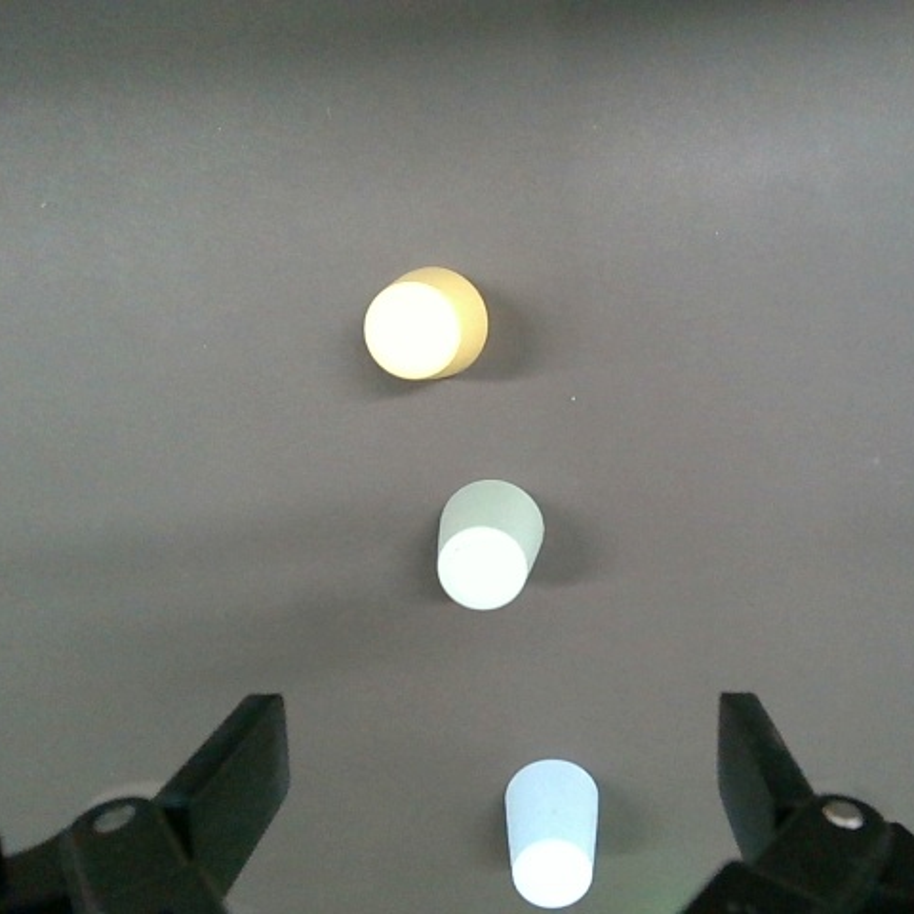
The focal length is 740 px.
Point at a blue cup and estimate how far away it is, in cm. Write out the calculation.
Pixel: (553, 831)
Edges: (507, 834), (596, 834)
Size in pixels = 596 − 507 = 89 px
Actual size ≈ 6.6 cm
Distance = focal length × actual size / size in pixels = 740 × 6.6 / 89 = 54.9 cm
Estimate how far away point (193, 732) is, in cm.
58.4
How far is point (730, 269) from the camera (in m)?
0.504
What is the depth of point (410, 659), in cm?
57.1
